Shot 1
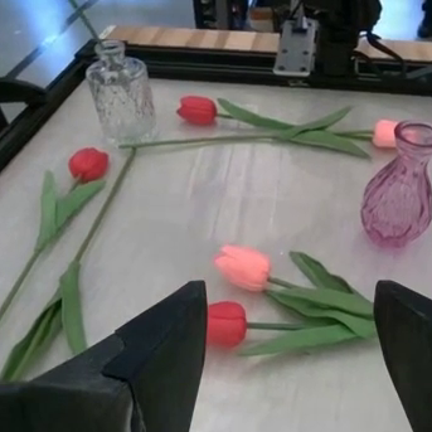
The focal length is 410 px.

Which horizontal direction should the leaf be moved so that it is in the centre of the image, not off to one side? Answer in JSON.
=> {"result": "right"}
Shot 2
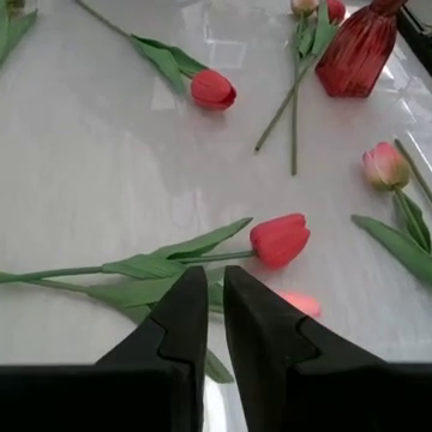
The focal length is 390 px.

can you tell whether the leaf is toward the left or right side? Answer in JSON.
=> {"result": "right"}
